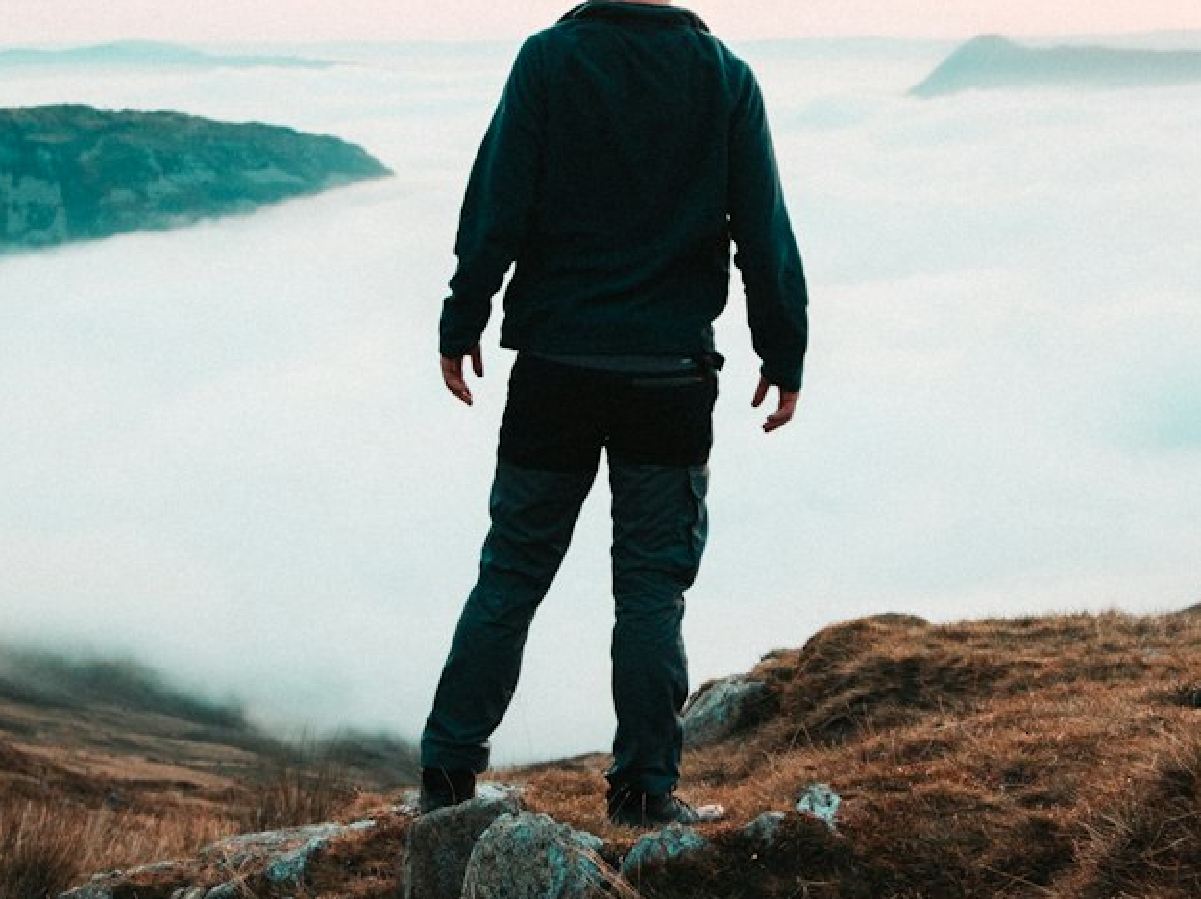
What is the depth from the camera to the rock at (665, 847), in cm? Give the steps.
Edges: (620, 865), (705, 831)
True size parallel to the image plane ≈ 31.1 cm
Size in the image = √((705 - 620)² + (865 - 831)²) = 92 px
Focal length ≈ 1520 px
Depth = focal length · true size / size in the image = 1520 · 31.1 / 92 = 513.8 cm
